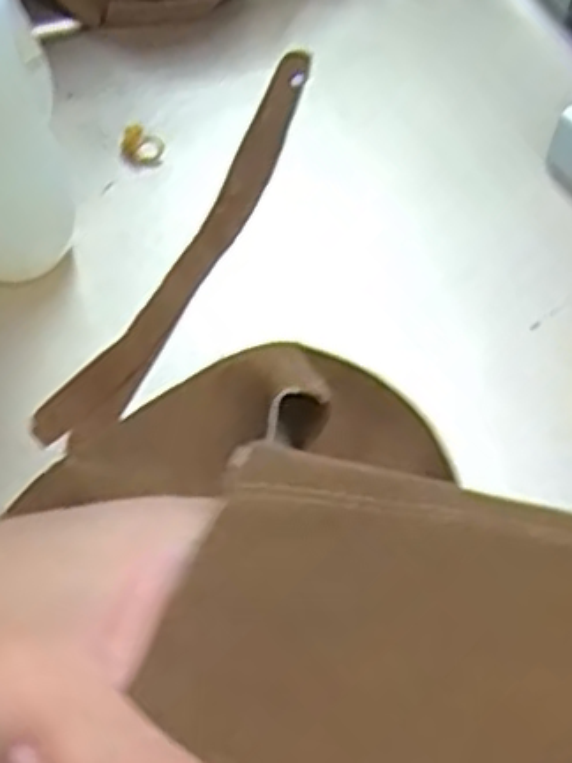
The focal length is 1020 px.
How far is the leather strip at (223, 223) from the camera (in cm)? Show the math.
Opposite edges: (309, 64), (44, 446)
Actual size: about 26.0 cm
Size in pixels = sqrt((309 - 44)^2 + (446 - 64)^2) = 465 px
Distance = focal length * actual size / size in pixels = 1020 * 26.0 / 465 = 57.0 cm
